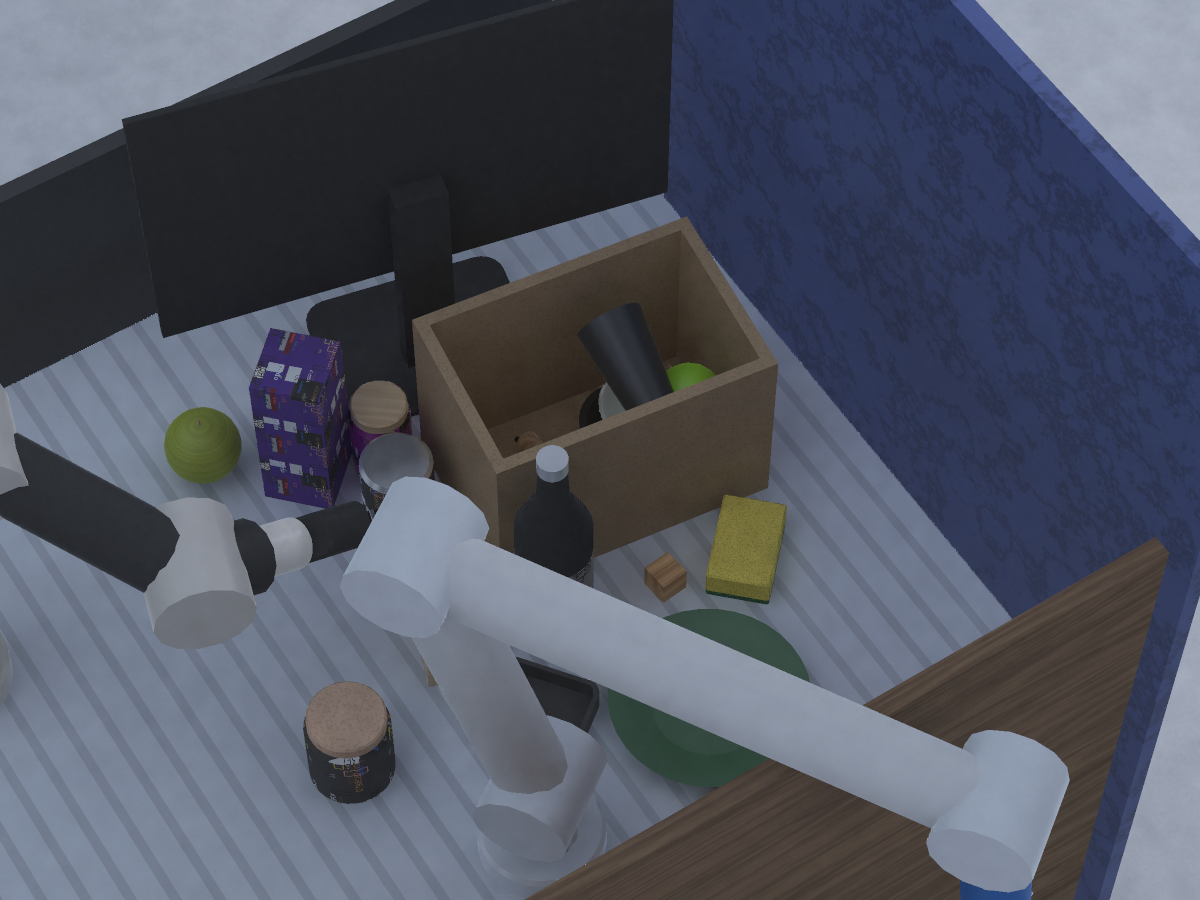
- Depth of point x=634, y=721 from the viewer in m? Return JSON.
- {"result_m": 3.19}
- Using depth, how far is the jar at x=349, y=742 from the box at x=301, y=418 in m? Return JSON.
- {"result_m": 0.34}
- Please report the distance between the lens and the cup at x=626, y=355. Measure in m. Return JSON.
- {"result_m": 3.22}
